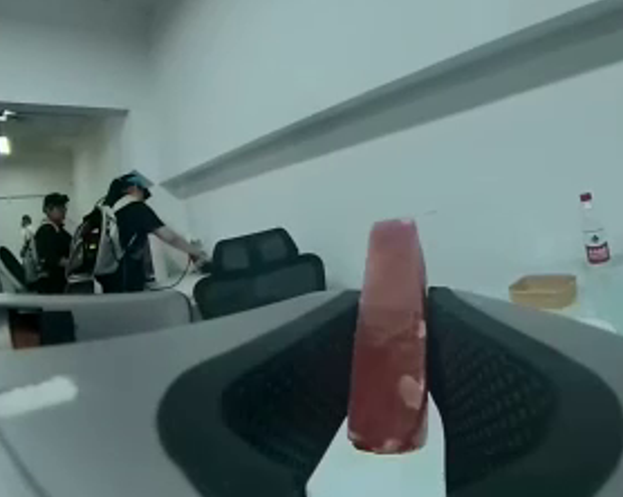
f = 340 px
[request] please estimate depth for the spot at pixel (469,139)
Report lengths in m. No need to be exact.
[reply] 1.1
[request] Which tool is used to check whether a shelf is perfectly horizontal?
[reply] A spirit level
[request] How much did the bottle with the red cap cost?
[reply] The photo can't show what the bottle cost.
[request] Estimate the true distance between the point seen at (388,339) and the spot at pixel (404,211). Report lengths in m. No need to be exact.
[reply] 1.3
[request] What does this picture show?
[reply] A reddish, block-like object stands upright in the foreground of a white-walled room, with mesh-backed chairs, a bottle and people wearing backpacks farther back.
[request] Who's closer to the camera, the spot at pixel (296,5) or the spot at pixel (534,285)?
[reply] spot at pixel (534,285)
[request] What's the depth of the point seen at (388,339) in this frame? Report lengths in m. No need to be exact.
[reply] 0.1
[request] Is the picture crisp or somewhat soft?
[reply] It is somewhat soft and blurry, with little fine detail.
